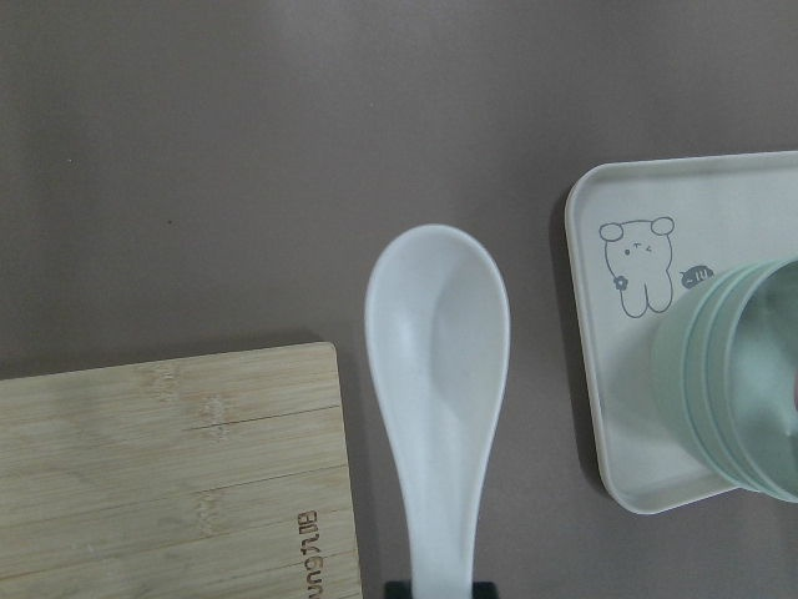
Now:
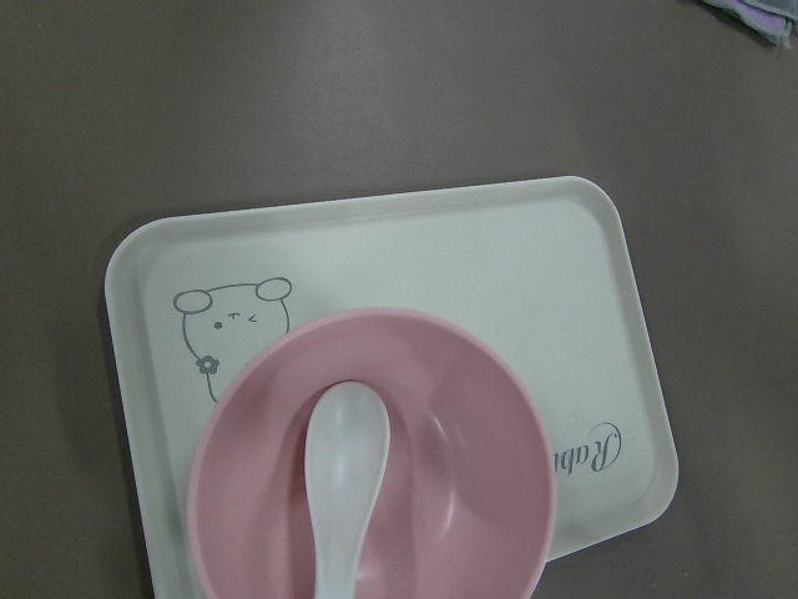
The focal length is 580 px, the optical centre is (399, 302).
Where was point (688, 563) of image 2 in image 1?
out of view
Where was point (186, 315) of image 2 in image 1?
[607, 242]
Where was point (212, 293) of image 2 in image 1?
[623, 226]
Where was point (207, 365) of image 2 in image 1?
[620, 283]
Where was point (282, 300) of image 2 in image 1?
[668, 235]
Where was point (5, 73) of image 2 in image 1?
[484, 37]
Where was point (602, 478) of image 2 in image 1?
out of view
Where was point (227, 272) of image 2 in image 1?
[632, 210]
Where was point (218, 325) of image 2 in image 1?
[627, 252]
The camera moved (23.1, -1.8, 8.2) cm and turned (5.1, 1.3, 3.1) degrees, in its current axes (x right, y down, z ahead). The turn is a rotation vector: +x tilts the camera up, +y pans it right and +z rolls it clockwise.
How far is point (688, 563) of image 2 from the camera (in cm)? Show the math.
In image 1: out of view, so can't triangulate
Depth by eye: about 37.2 cm
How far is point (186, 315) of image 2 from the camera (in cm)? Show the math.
In image 1: (607, 242)
Lens distortion: small
Without the rotation = (607, 242) rotated by (-5.1, -1.3, -3.1) degrees = (589, 283)
Shift in x = 589 - 186 = 403 px
Pixels from centre = 589 - 399 = 190 px
Depth = (focal length * move right - pixels from centre * move ahead) / shift = (580 * 23.1 - 190 * 8.2) / 403 = (13398 - 1558) / 403 = 11840 / 403 = 29.4 cm
